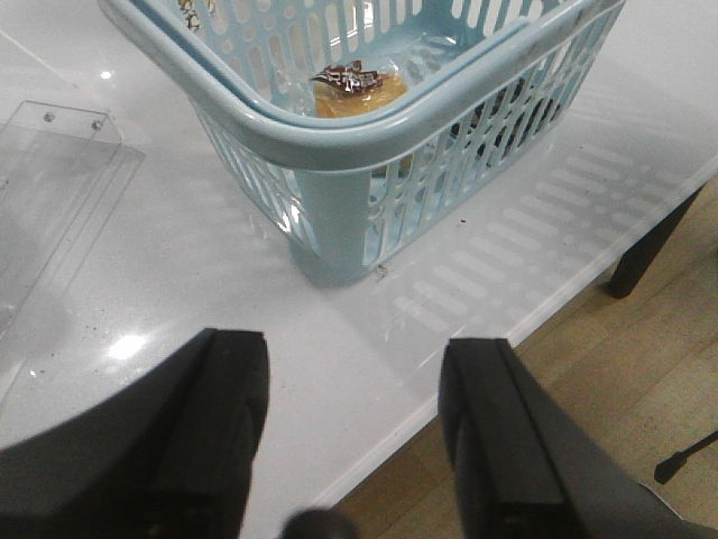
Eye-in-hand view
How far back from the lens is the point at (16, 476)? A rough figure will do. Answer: 3 in
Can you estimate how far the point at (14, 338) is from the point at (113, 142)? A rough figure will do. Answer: 7 in
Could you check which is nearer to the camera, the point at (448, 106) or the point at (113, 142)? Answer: the point at (448, 106)
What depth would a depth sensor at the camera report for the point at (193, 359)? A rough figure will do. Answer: 4 in
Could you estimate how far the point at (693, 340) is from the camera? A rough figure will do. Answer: 47 in
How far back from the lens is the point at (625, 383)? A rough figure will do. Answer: 46 in
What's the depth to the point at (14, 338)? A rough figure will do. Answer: 15 in
